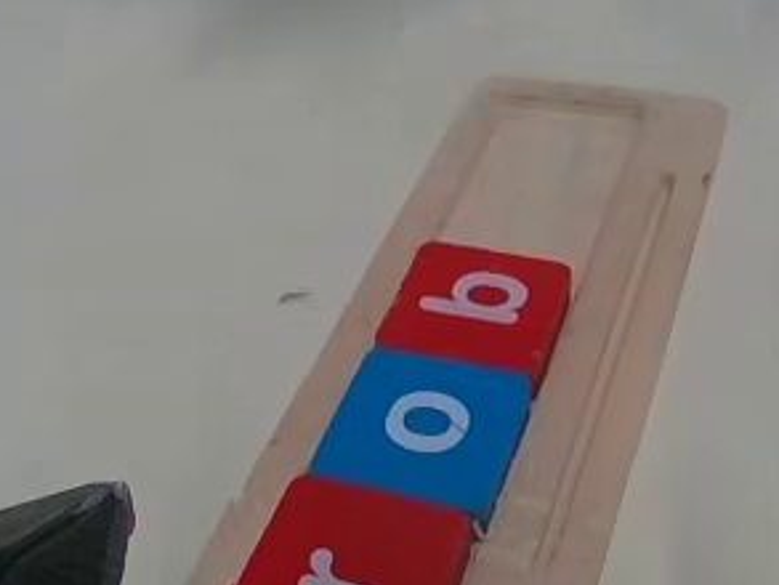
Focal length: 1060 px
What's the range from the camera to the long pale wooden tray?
22.9 centimeters.

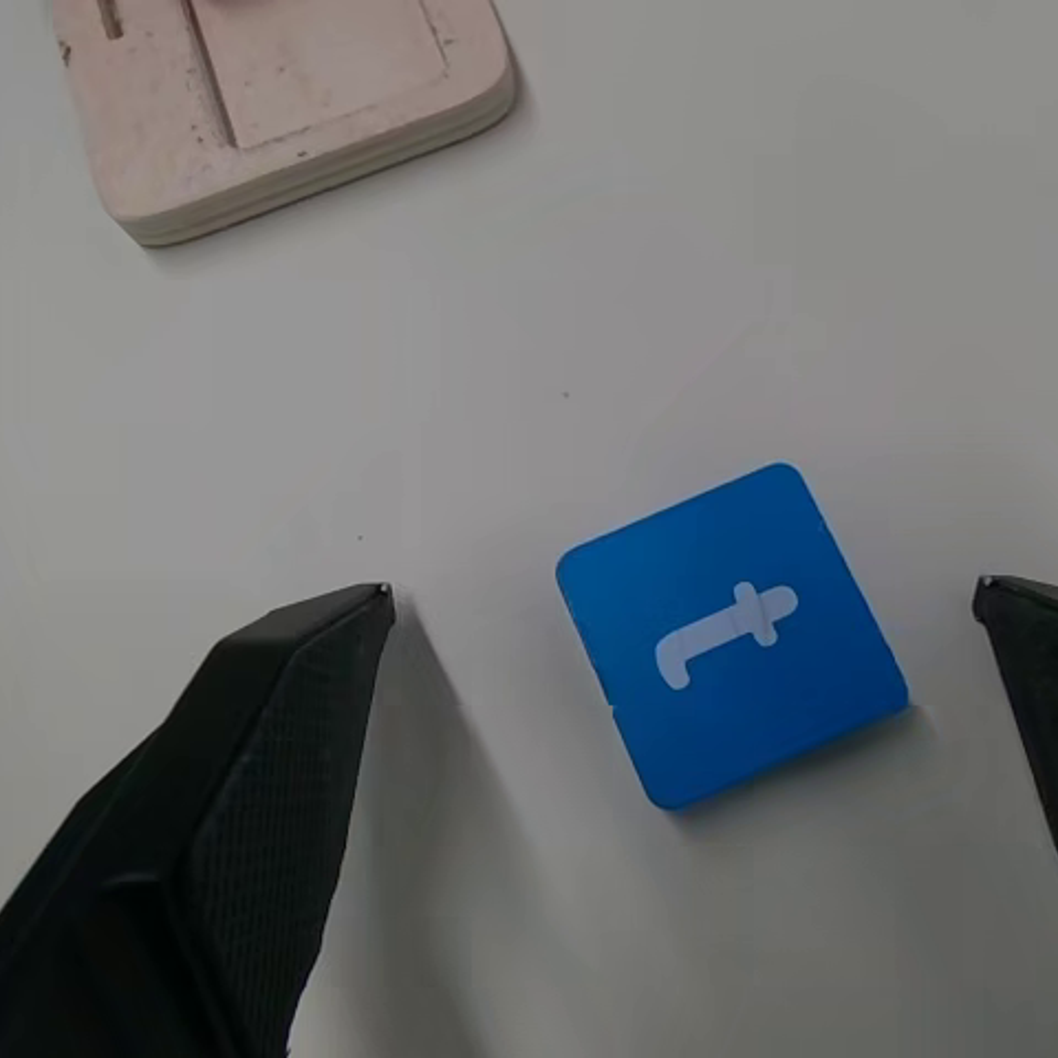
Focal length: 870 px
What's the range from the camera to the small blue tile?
9.7 centimeters.

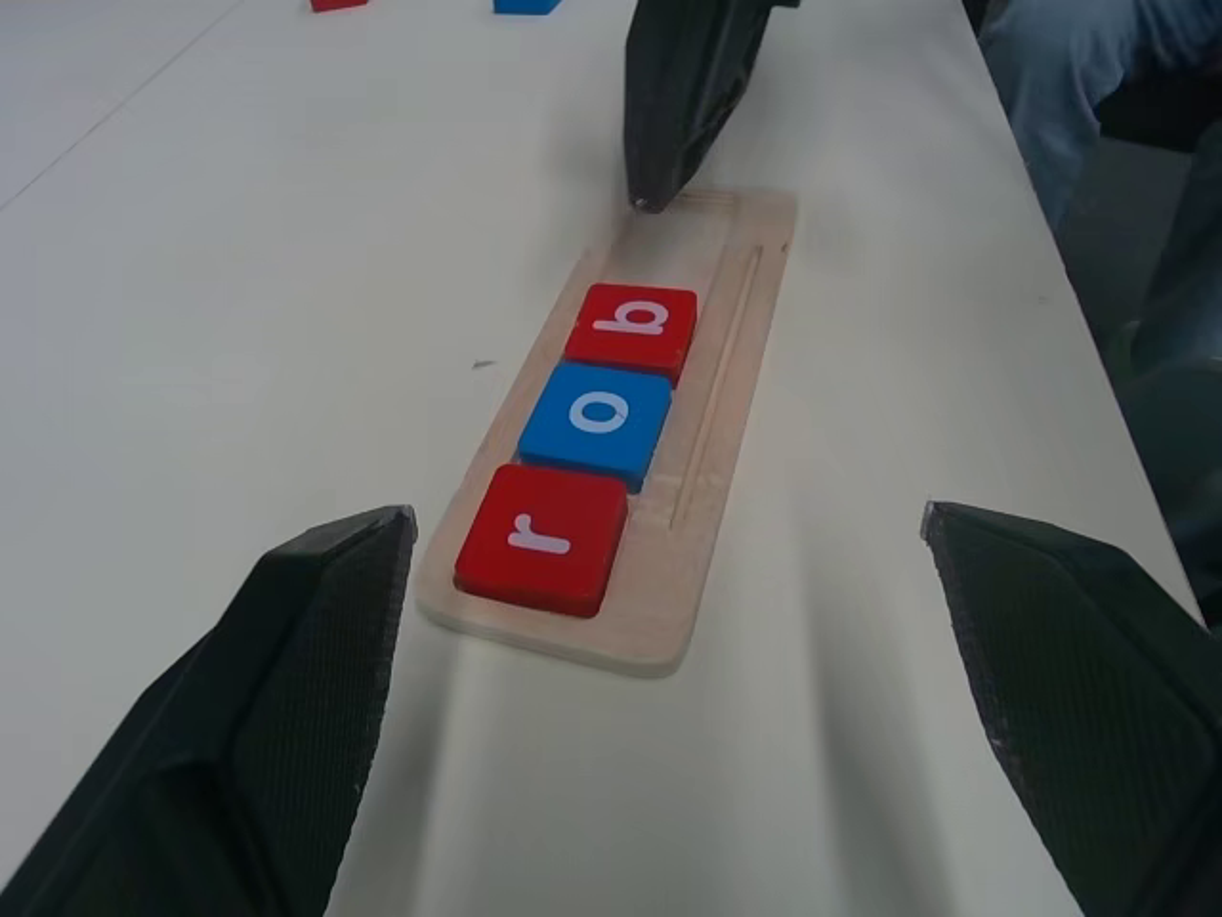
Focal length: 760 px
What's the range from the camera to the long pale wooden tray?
23.1 centimeters.

